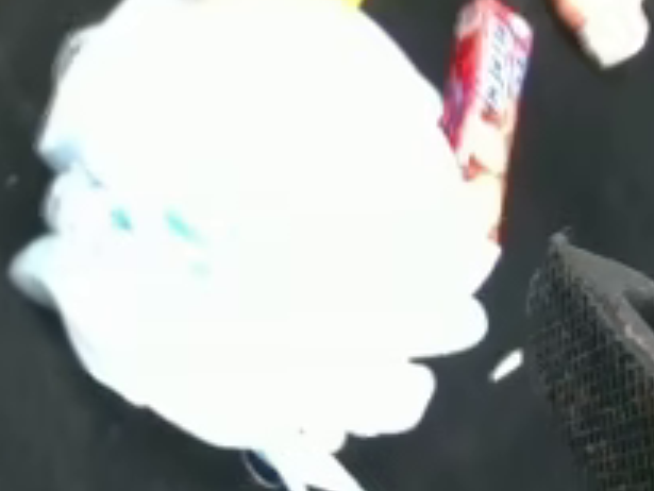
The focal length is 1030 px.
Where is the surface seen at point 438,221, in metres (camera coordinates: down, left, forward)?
(-0.006, -0.030, 0.316)

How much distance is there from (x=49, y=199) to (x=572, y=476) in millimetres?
248

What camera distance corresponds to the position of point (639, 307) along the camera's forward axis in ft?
0.39

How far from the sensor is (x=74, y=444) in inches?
12.49

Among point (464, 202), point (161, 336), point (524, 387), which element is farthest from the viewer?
point (524, 387)

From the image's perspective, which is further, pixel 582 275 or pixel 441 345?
pixel 441 345

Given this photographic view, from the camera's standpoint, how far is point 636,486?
0.360ft

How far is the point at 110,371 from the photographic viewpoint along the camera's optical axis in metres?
0.29

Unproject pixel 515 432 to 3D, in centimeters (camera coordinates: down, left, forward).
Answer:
(7.5, -7.2, 43.4)

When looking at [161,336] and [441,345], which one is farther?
[441,345]

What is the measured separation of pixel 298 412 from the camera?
30.0 cm

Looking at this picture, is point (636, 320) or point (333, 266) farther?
point (333, 266)

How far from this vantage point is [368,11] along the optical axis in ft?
1.56

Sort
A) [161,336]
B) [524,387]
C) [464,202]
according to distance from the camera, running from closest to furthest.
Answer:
[161,336] < [464,202] < [524,387]

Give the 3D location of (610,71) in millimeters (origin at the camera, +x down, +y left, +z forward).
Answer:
(-83, -133, 560)

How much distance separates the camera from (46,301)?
32.4cm

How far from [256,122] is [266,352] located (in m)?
0.06

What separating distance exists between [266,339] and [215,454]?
3.14 inches

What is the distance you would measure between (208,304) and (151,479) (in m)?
0.08

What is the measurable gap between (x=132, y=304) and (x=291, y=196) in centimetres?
5.2

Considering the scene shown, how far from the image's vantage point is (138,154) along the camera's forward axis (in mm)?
275

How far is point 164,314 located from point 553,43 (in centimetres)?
32.2

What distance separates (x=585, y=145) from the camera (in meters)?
0.53
